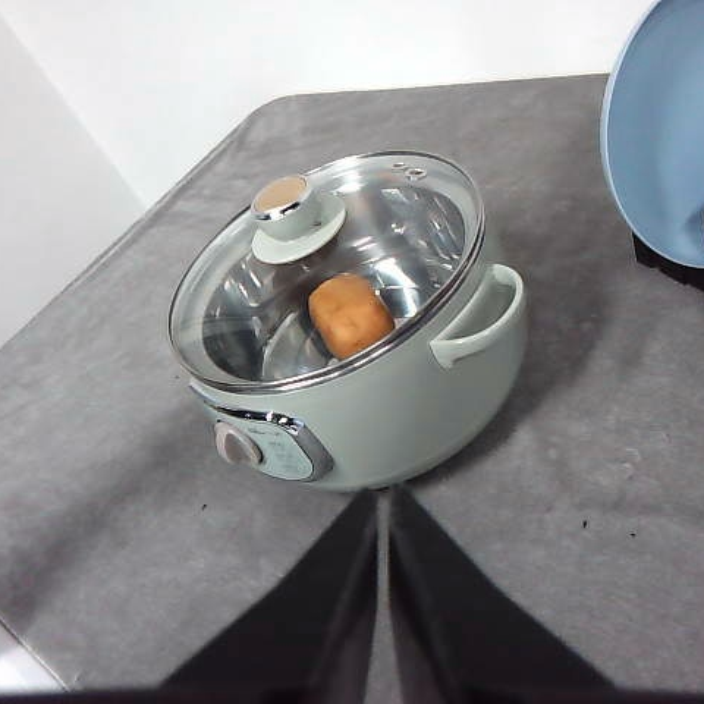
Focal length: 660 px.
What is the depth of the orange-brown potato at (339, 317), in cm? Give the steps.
Real size ≈ 5.0 cm
Edges: (319, 330), (375, 296)
Size in pixels = √((375 - 319)² + (330 - 296)²) = 66 px
Distance from the camera = focal length · real size / size in pixels = 660 · 5.0 / 66 = 50.0 cm
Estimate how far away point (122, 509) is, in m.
0.58
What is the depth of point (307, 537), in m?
0.48
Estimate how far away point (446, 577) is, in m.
0.08
